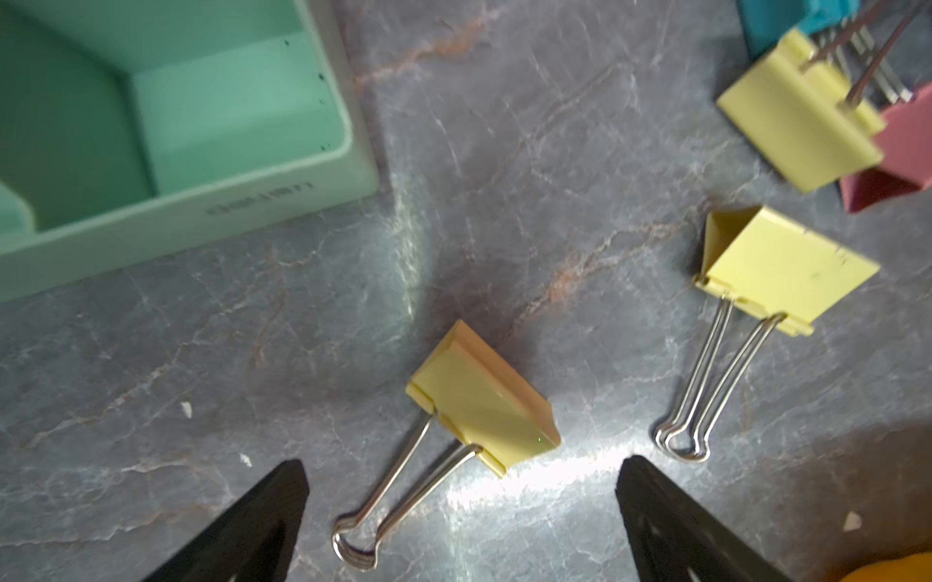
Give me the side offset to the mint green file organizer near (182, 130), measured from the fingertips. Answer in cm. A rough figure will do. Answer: left: 10 cm
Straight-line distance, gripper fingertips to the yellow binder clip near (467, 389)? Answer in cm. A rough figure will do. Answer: 3 cm
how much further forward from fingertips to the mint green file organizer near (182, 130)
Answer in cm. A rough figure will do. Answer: 7 cm
